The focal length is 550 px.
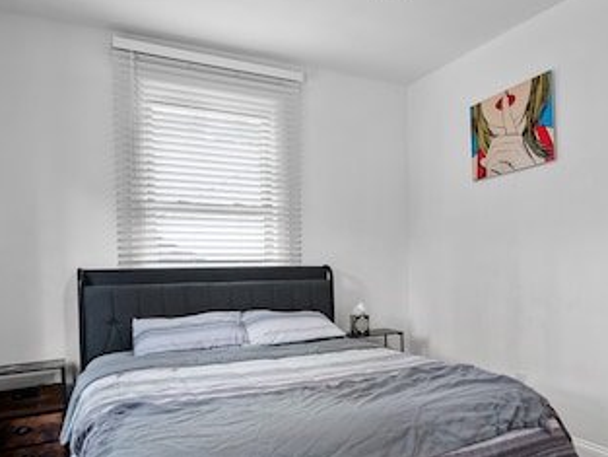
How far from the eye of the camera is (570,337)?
3.00 metres

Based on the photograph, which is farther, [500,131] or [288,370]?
[500,131]

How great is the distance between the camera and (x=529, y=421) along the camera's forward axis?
1927 mm

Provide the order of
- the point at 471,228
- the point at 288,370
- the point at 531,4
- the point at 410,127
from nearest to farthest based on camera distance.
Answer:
the point at 288,370 → the point at 531,4 → the point at 471,228 → the point at 410,127

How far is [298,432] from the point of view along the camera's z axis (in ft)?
5.51

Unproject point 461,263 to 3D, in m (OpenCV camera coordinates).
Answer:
(1.20, 0.27, 3.98)

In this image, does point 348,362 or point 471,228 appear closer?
point 348,362

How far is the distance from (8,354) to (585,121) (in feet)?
11.9

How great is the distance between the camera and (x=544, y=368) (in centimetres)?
318

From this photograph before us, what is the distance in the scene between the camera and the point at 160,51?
384 cm

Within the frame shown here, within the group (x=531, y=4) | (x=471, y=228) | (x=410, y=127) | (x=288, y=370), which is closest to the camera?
(x=288, y=370)

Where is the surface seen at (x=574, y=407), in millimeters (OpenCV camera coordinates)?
(1592, 1053, 2965)

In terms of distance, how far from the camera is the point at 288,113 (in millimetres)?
4268

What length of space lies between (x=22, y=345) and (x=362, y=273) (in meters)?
2.36

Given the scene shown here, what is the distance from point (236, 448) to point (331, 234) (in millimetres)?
2853

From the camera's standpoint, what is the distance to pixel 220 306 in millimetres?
3794

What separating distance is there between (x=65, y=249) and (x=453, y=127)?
2.80 m

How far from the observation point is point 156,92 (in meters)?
3.92

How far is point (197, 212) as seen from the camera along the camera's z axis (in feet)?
13.1

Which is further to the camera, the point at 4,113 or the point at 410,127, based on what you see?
the point at 410,127

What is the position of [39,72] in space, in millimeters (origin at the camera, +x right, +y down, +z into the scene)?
(-1568, -933, 3670)

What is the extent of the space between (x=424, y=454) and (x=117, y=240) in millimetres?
2660

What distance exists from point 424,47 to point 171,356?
8.67 feet
